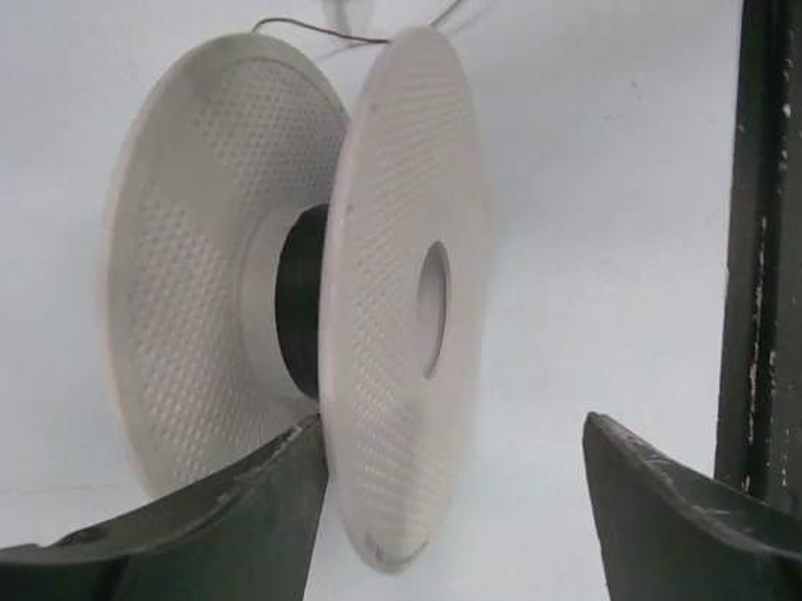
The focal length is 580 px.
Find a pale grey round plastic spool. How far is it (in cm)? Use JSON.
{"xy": [232, 151], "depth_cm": 18.9}
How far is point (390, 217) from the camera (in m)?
0.168
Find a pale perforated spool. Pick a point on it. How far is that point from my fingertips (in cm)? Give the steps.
Where the fingertips would meet: at (452, 420), depth ≈ 14.9 cm
Pale perforated spool: at (409, 192), depth ≈ 18.1 cm
Ahead = object depth - fingertip depth = 18.1 - 14.9 = 3.2 cm
Right of the fingertips ≈ -1.4 cm
Down from the fingertips ≈ -6.8 cm
Total distance = sqrt(ahead^2 + right^2 + down^2) = sqrt(3.2^2 + (-1.4)^2 + (-6.8)^2) = 7.6 cm
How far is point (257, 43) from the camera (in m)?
0.195
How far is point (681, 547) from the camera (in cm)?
8.3
